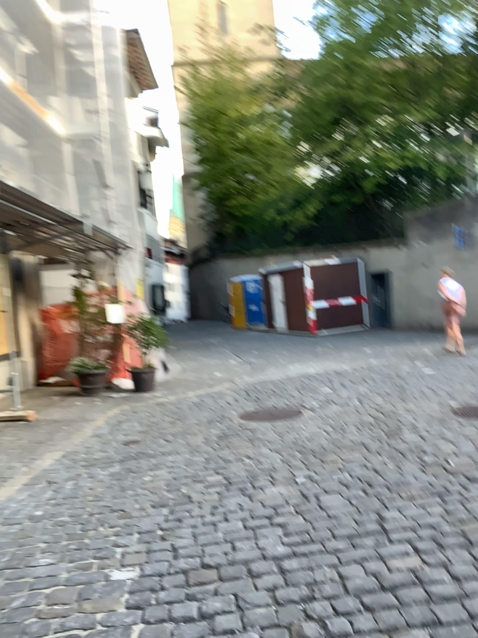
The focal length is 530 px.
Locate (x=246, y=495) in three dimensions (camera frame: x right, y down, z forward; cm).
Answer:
(6, 120, 348)

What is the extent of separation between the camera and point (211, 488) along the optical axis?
12.0 ft

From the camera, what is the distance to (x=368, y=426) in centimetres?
482

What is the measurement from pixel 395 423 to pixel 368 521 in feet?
6.53

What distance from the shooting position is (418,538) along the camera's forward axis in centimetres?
270

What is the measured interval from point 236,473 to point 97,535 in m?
1.16

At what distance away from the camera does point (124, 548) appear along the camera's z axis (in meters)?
2.90

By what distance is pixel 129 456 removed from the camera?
456 centimetres

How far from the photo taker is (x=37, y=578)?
267 centimetres

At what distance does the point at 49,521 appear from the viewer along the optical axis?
337 centimetres

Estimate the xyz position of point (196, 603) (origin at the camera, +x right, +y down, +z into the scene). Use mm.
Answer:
(-181, 1276, 2340)

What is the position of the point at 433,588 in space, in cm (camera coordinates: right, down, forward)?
(83, 117, 227)

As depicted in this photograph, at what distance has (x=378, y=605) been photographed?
2188 mm

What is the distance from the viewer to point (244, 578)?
250cm
